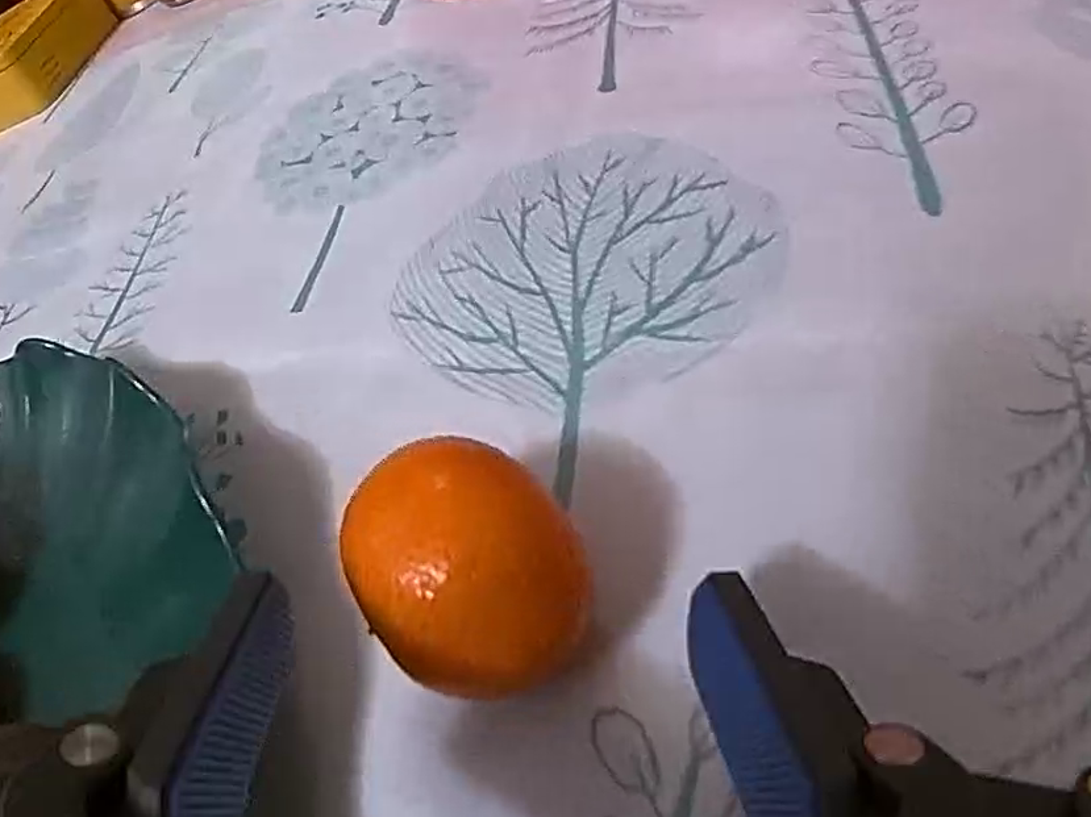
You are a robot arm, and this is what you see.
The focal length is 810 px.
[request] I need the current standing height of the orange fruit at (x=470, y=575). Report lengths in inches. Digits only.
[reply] 1.7
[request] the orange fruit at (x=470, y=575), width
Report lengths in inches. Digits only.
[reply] 1.4
